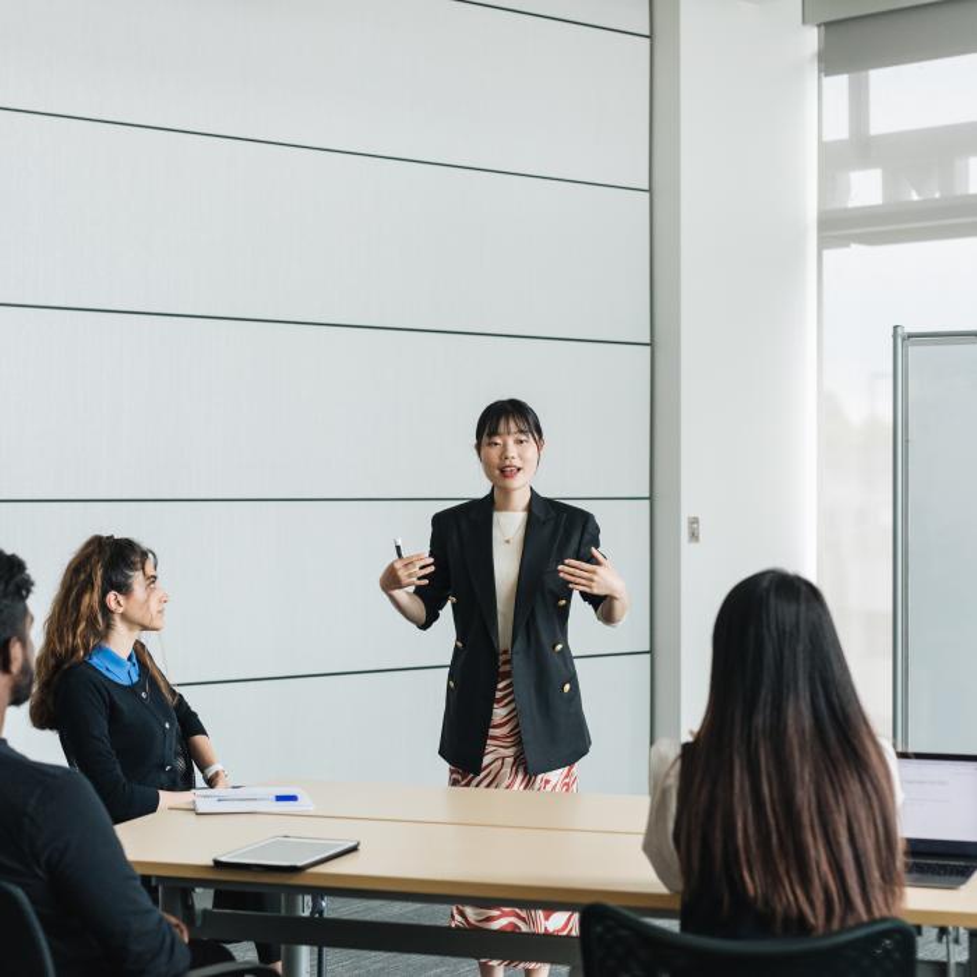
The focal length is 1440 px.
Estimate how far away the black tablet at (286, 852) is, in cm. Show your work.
Opposite edges: (222, 854), (349, 854)
Real size ≈ 23.6 cm
Apparent size = 349 - 222 = 127 px
Depth = focal length × real size / apparent size = 1440 × 23.6 / 127 = 267.6 cm
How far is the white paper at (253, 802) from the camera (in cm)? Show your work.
Opposite edges: (194, 800), (311, 800)
Real size ≈ 25.6 cm
Apparent size = 311 - 194 = 117 px
Depth = focal length × real size / apparent size = 1440 × 25.6 / 117 = 315.1 cm
